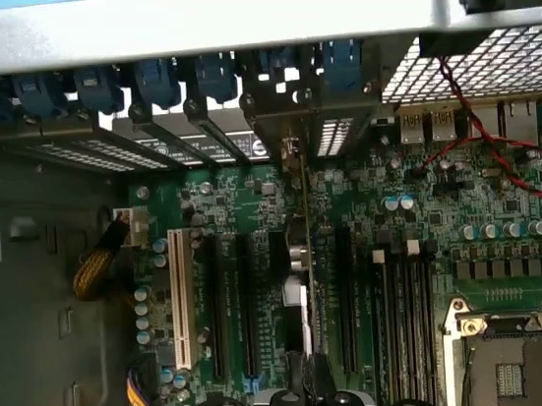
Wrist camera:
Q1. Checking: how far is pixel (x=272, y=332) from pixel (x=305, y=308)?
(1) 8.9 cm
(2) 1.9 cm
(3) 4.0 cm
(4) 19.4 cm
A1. 1

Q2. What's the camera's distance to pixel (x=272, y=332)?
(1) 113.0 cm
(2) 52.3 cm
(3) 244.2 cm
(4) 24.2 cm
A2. 4

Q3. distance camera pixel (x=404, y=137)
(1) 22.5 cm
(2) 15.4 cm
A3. 1

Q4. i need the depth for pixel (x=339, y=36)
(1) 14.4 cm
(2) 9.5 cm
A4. 2

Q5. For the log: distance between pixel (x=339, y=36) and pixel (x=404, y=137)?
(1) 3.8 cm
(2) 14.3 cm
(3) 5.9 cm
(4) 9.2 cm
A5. 2

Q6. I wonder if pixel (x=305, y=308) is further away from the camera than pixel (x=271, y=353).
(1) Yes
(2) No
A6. 2

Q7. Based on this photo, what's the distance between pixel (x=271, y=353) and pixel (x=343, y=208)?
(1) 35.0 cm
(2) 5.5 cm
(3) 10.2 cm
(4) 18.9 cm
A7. 3

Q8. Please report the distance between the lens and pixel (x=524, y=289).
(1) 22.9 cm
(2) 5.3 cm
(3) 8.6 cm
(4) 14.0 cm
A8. 1

